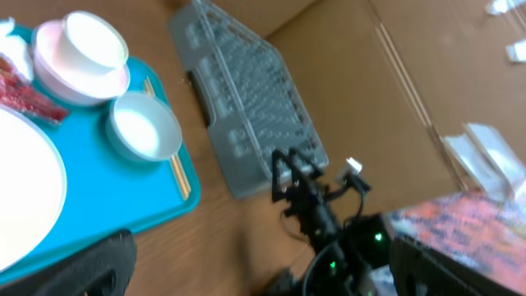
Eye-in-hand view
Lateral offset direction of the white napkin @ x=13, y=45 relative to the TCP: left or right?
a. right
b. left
b.
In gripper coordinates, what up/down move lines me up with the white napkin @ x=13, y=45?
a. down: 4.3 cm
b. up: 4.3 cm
b.
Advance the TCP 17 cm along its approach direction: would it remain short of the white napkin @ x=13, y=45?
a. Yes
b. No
a.
